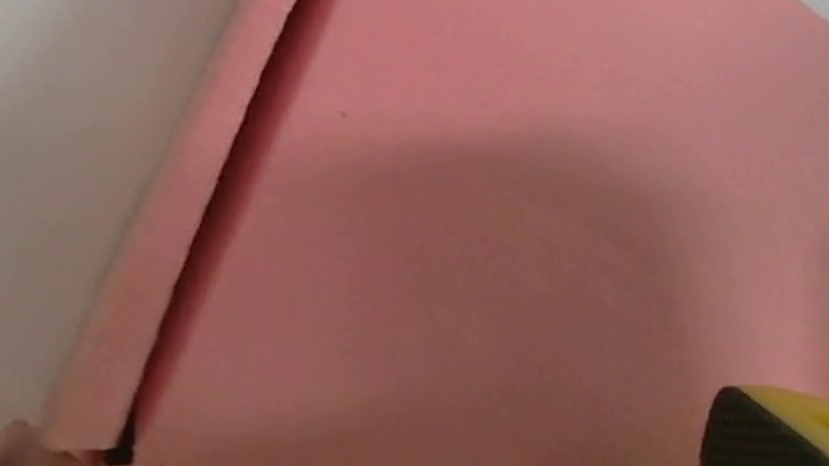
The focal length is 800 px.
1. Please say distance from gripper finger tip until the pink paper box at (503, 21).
About 5.6 centimeters.
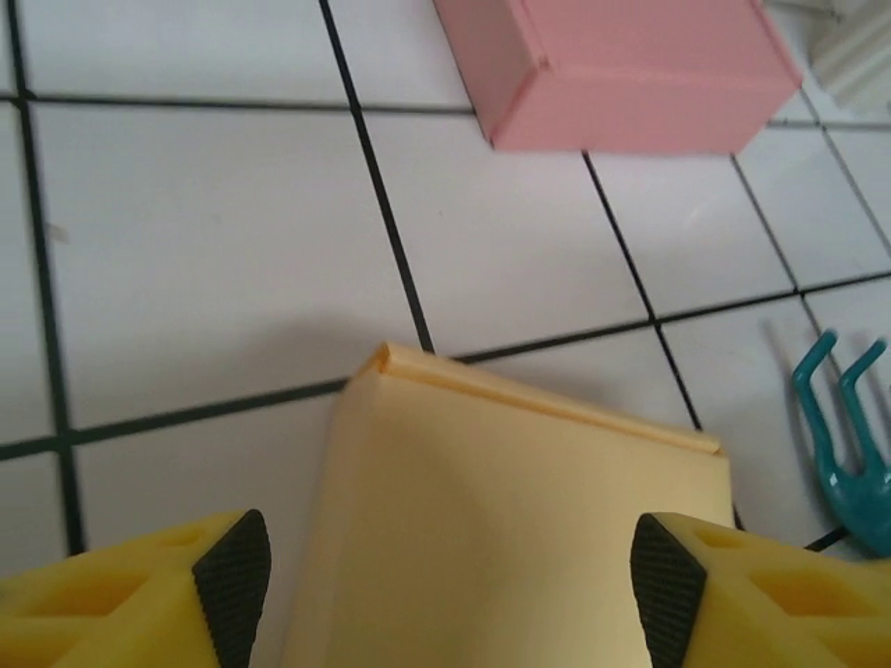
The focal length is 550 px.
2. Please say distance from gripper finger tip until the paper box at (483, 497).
About 4.0 centimeters.
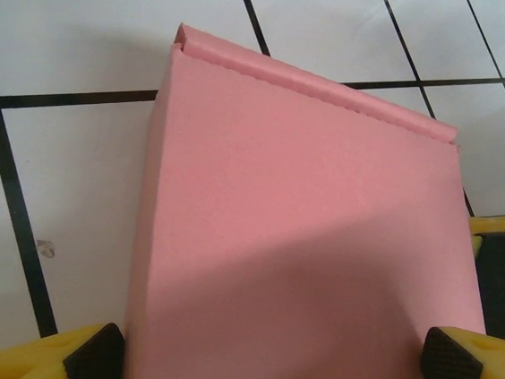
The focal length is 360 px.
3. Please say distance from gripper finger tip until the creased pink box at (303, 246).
About 2.7 centimeters.
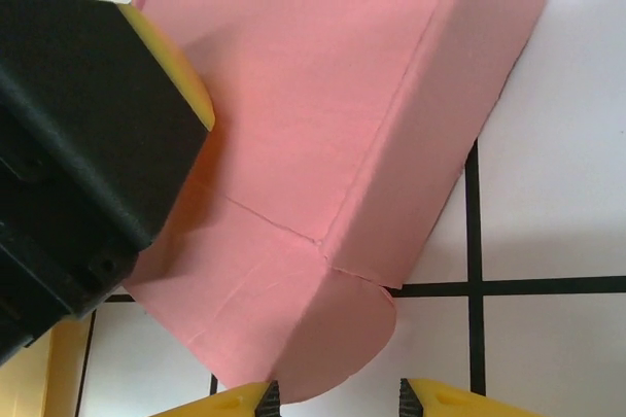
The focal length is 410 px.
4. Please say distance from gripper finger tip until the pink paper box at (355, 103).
About 6.8 centimeters.
